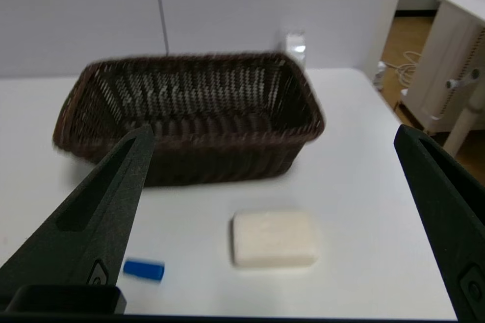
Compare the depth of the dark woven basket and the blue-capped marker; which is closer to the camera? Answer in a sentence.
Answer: The blue-capped marker is closest.
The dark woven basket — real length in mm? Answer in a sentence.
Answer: It comes to about 289 mm.
